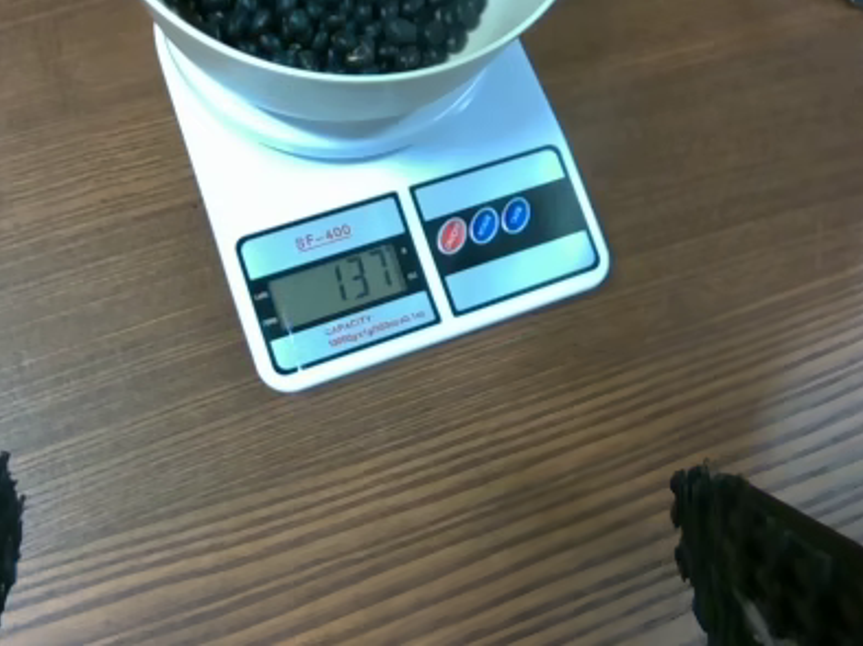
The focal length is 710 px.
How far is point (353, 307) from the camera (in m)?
0.28
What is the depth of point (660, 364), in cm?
30.3
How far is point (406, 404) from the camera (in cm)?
28.7
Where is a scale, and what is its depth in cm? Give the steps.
Position in the image: (404, 228)
Edges: (208, 216), (548, 103)
Apparent span = √((548 − 208)² + (216 − 103)²) = 358 px
True span ≈ 15.2 cm
Depth = focal length × true span ÷ apparent span = 710 × 15.2 ÷ 358 = 30.1 cm
